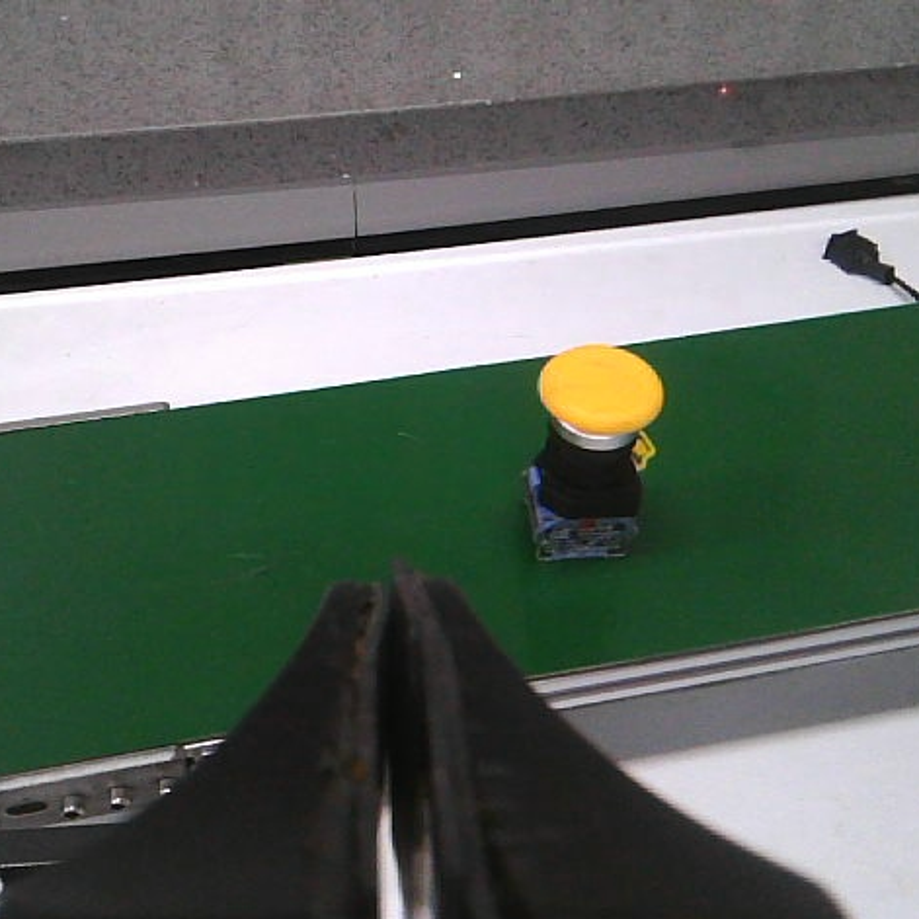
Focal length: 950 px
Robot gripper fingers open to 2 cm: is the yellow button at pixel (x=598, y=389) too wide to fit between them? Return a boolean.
True

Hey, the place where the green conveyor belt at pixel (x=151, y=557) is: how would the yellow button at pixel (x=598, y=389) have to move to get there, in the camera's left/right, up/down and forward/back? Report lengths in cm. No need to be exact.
15 cm left / 6 cm down / 5 cm forward

